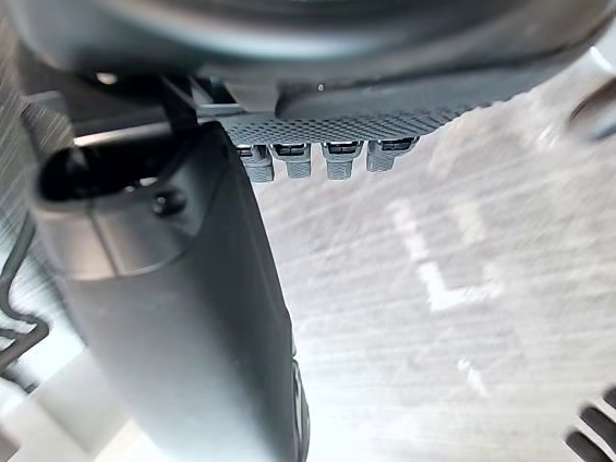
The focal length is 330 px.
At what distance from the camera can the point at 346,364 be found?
1.027 metres

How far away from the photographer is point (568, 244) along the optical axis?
0.594 m

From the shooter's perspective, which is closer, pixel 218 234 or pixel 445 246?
pixel 218 234

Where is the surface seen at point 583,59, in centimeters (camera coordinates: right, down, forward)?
(40.1, -25.0, 47.0)

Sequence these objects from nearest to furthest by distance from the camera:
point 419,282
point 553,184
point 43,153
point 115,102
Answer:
1. point 115,102
2. point 553,184
3. point 419,282
4. point 43,153

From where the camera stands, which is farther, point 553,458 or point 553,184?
point 553,458

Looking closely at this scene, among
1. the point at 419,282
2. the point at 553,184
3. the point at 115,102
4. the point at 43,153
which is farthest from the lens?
the point at 43,153

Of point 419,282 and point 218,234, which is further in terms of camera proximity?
point 419,282

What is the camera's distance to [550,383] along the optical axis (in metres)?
0.750

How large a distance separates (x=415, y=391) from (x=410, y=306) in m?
0.321

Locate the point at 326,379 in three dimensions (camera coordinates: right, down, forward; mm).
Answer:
(63, 504, 1107)

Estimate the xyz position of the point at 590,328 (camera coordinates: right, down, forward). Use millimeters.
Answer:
(572, 198, 650)

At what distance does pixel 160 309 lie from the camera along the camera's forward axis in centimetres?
4.7

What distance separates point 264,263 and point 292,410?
0.112ft

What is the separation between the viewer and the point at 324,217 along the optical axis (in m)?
0.788

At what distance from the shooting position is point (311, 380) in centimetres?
114.9

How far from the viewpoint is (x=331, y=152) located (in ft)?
0.406

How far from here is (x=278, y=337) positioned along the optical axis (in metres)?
0.069

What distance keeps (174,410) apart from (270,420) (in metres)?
0.019

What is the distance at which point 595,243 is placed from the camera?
57.5 centimetres

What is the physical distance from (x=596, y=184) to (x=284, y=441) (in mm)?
681

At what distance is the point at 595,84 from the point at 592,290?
377 millimetres

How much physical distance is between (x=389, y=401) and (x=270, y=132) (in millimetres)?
1130
